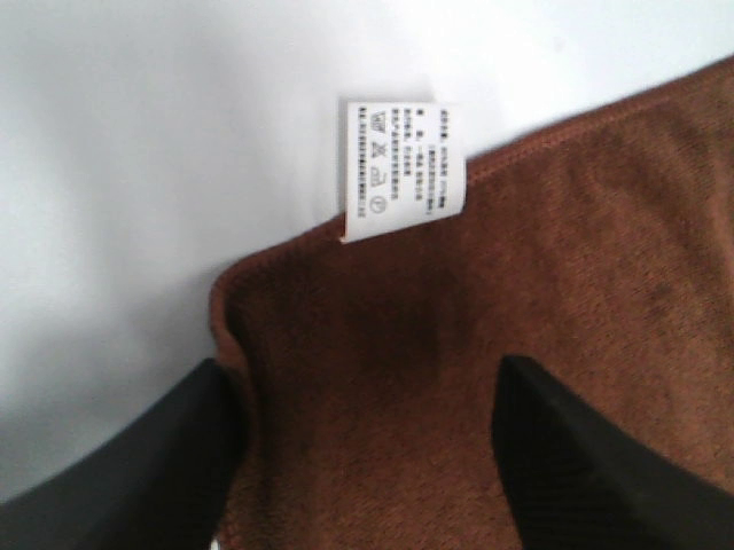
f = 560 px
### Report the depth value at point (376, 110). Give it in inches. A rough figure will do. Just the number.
5

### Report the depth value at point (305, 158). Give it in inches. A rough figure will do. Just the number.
5

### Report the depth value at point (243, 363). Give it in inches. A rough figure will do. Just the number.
5

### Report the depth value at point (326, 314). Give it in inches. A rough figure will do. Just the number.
5

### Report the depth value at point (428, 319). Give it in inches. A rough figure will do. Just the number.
5

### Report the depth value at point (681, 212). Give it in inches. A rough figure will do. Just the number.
6

